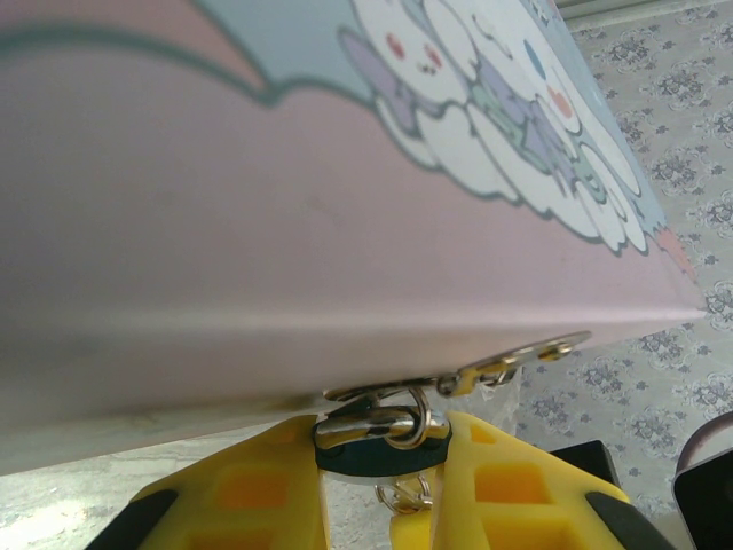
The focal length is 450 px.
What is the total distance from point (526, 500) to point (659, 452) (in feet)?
2.08

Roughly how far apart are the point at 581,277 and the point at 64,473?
149mm

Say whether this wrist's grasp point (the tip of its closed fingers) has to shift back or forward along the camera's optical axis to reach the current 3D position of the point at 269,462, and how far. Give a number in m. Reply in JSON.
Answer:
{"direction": "back", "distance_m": 0.021}

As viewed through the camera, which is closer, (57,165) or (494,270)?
(57,165)

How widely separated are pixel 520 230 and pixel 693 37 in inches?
28.32

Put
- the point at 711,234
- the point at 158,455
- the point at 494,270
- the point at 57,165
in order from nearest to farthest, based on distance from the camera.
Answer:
the point at 57,165 < the point at 494,270 < the point at 158,455 < the point at 711,234

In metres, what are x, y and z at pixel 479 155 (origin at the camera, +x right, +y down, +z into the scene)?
(0.018, -0.019, 0.070)

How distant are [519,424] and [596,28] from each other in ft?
1.91

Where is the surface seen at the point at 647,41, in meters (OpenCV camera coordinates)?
(0.388, -0.319, 0.608)

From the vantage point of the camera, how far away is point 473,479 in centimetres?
6.8

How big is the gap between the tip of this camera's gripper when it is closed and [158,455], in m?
0.10

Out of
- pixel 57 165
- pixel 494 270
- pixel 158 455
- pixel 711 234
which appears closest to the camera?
pixel 57 165

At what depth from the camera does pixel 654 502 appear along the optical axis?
563 millimetres

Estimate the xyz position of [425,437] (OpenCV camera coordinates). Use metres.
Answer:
(0.011, 0.029, 0.079)

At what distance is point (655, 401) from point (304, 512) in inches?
25.61

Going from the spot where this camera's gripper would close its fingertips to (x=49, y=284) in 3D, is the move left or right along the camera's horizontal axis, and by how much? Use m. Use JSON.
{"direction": "left", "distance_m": 0.023}

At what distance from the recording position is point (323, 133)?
0.161ft

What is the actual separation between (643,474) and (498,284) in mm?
662

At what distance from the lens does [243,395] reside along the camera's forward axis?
0.06 meters

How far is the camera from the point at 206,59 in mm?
41

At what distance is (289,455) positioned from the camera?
0.243 feet

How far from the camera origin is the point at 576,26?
2.125 ft

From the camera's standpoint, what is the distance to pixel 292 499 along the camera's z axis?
0.203 ft

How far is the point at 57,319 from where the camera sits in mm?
31

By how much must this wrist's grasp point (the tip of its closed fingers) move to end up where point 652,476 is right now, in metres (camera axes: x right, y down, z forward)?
(0.364, 0.220, 0.471)

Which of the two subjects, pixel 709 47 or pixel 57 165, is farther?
pixel 709 47

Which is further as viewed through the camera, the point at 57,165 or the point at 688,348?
the point at 688,348
